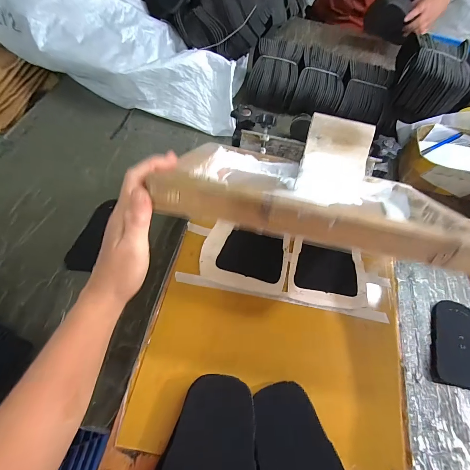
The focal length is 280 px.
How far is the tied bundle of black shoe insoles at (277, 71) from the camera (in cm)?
70.1
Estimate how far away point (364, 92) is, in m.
0.652
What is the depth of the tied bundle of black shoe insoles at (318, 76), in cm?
70.0
